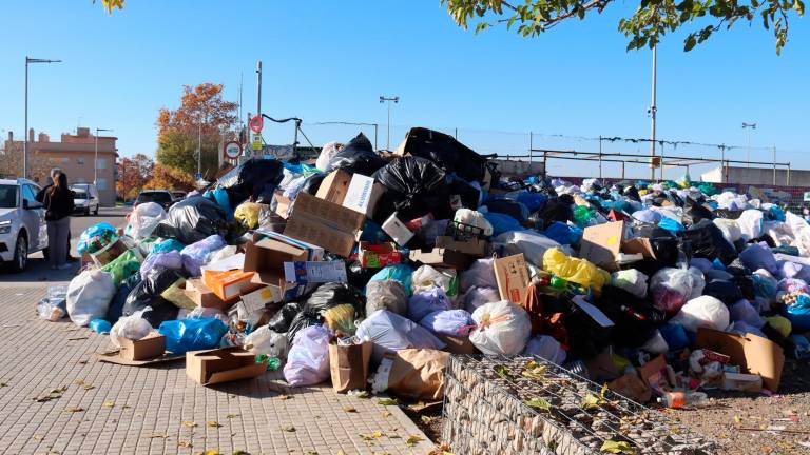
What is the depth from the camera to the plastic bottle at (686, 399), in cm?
562.9
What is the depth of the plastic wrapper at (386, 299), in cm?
589.8
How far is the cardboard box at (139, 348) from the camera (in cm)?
586.3
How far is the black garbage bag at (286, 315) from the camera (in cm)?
609.8
